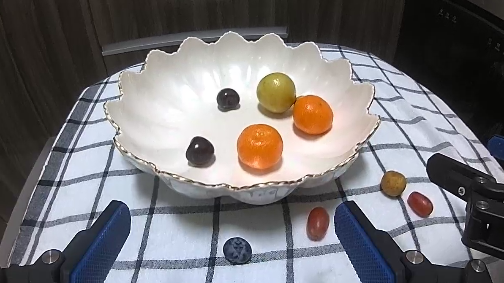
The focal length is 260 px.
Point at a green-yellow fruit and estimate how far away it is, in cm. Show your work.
Position in the image: (276, 92)
Edges: (266, 109), (287, 75)
Apparent size = sqrt((287 - 266)^2 + (109 - 75)^2) = 40 px
True size: about 4.9 cm
Depth = focal length * true size / apparent size = 260 * 4.9 / 40 = 31.9 cm
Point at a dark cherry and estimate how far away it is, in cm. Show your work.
Position in the image: (200, 151)
Edges: (200, 136), (200, 167)
Apparent size = 167 - 136 = 31 px
True size: about 3.0 cm
Depth = focal length * true size / apparent size = 260 * 3.0 / 31 = 25.2 cm
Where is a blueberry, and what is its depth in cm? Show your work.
Position in the image: (237, 250)
Edges: (222, 250), (252, 250)
Apparent size = 252 - 222 = 30 px
True size: about 2.2 cm
Depth = focal length * true size / apparent size = 260 * 2.2 / 30 = 19.1 cm
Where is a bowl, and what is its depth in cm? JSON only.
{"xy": [159, 79], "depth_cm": 33.2}
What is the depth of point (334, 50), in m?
0.472
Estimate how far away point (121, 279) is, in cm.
17.2
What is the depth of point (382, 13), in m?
0.706
